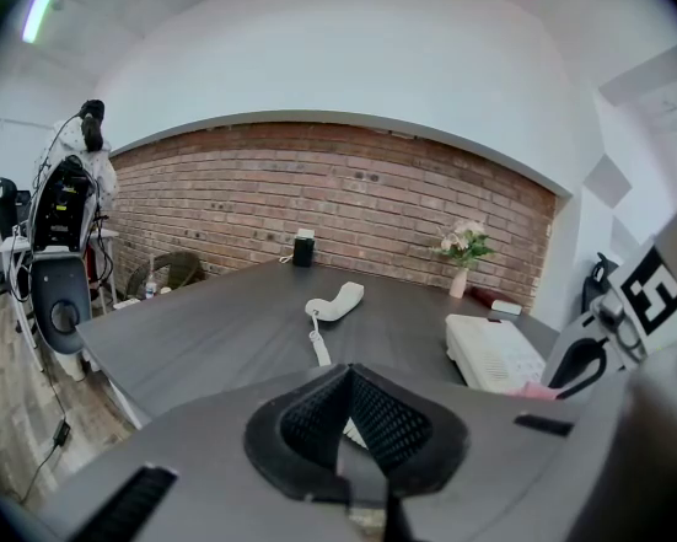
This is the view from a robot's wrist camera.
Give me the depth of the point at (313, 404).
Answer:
I'd say 6.7 centimeters.
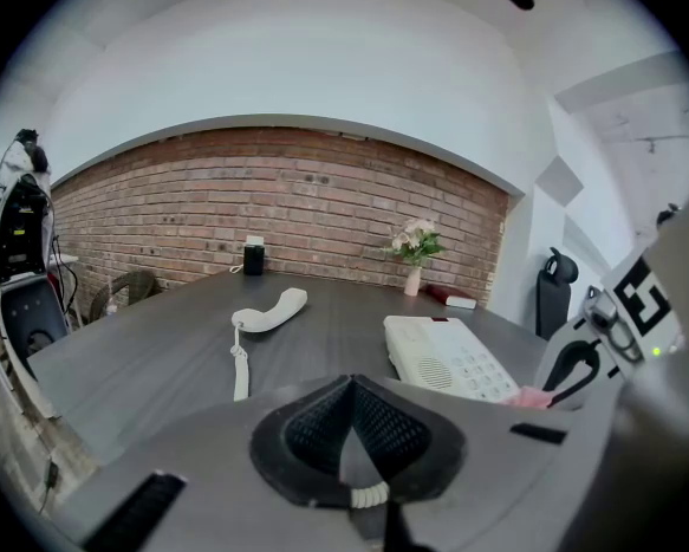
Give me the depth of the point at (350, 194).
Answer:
I'd say 77.1 centimeters.
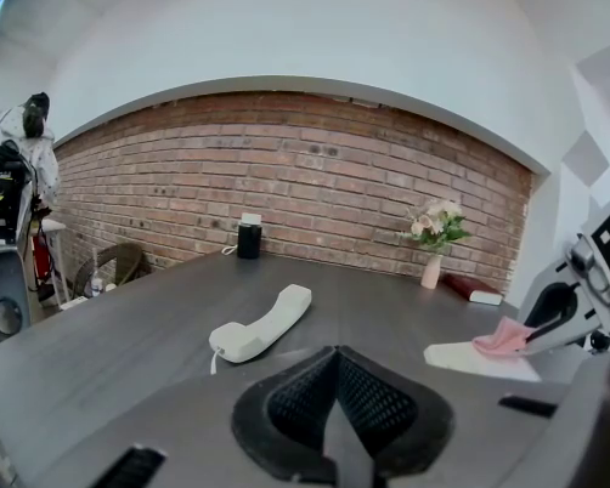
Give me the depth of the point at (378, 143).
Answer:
I'd say 64.3 centimeters.
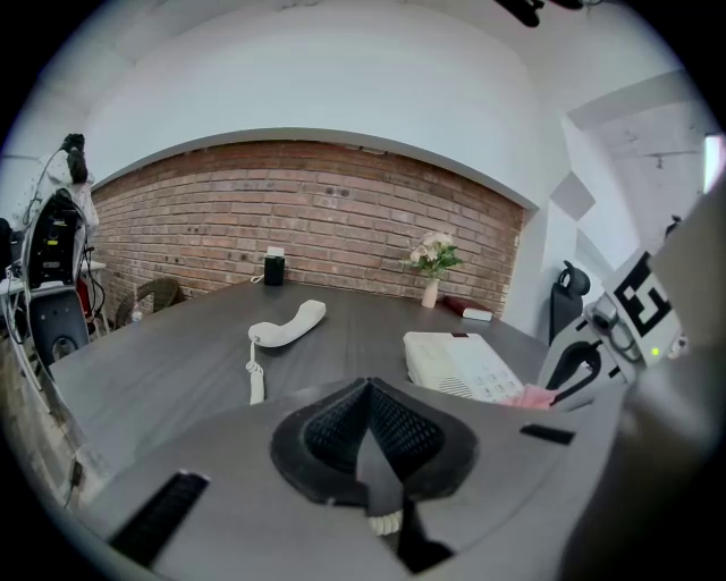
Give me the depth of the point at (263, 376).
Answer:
I'd say 19.9 centimeters.
